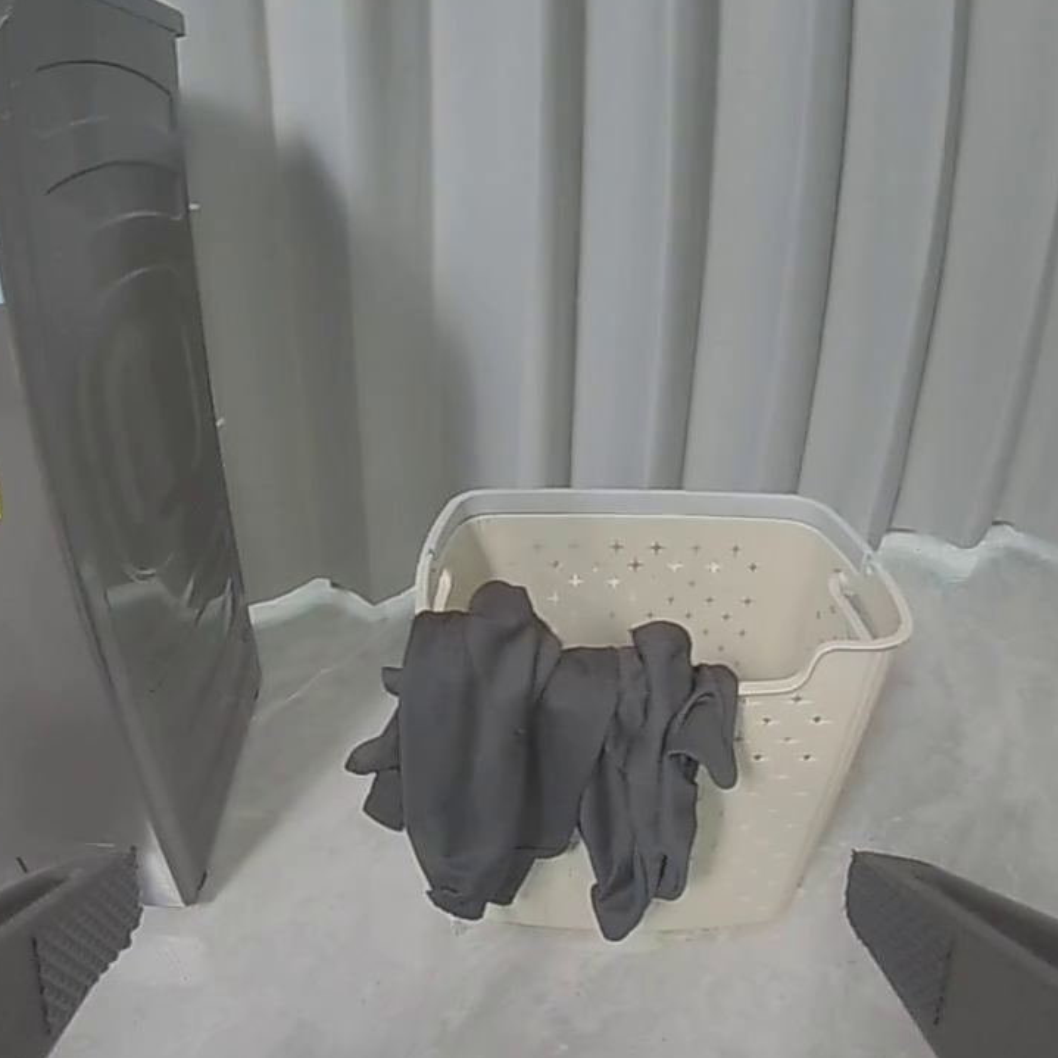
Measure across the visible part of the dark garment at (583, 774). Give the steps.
Real size: about 21.7 cm
Edge pixels: (387, 727), (695, 801)
Size in pixels = sqrt((695 - 387)^2 + (801 - 727)^2) = 317 px
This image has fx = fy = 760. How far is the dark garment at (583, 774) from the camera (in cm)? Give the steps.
Distance = focal length * real size / size in pixels = 760 * 21.7 / 317 = 52.0 cm
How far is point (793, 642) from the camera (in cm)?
74.4
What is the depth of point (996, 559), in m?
1.268
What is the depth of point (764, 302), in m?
1.060
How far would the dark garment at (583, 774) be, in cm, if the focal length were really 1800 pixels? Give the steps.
Distance = focal length * real size / size in pixels = 1800 * 21.7 / 317 = 123.2 cm
